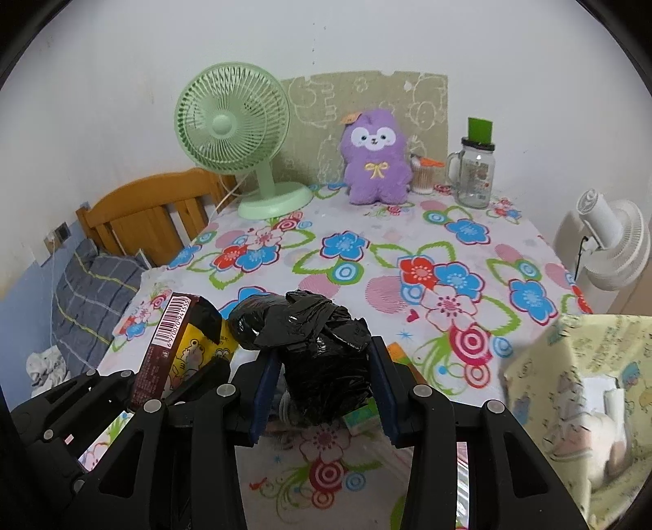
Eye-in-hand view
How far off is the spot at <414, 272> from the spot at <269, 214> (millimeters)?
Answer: ~311 mm
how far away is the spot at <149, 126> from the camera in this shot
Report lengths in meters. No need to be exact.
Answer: ~0.52 m
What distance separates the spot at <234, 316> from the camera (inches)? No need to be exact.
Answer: ~5 in
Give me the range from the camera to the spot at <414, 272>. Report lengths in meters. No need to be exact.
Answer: ~0.31 m
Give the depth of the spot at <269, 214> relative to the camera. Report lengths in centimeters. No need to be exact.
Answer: ~49 cm
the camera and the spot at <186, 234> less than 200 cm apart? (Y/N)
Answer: Y
